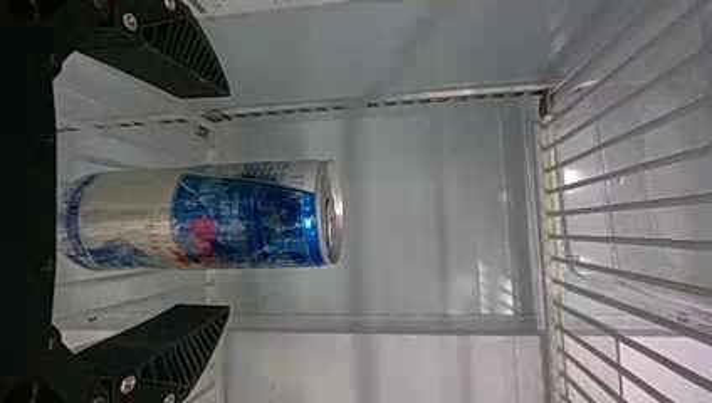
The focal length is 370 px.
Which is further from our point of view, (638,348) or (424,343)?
(424,343)

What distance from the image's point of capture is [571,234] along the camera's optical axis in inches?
9.54

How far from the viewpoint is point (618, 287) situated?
190 mm

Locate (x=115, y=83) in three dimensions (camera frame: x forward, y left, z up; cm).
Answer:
(21.4, 14.6, 6.9)

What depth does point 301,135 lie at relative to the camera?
33.0 cm

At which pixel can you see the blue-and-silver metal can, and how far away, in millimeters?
(252, 219), 157 millimeters

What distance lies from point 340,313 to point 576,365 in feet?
0.591

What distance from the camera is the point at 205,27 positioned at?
0.186 metres

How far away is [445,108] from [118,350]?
269 millimetres

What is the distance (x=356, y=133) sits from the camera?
1.065ft

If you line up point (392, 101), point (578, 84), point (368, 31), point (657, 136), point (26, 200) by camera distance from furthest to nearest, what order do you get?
point (392, 101)
point (578, 84)
point (368, 31)
point (657, 136)
point (26, 200)

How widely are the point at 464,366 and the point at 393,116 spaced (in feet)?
0.703

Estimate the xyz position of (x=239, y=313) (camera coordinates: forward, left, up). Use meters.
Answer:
(0.331, 0.111, -0.103)

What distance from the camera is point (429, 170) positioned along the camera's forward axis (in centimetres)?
31.5

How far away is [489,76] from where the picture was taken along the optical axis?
9.99 inches

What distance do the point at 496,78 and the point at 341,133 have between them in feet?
0.444

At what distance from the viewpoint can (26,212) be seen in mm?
76

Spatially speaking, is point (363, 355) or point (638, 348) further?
point (363, 355)
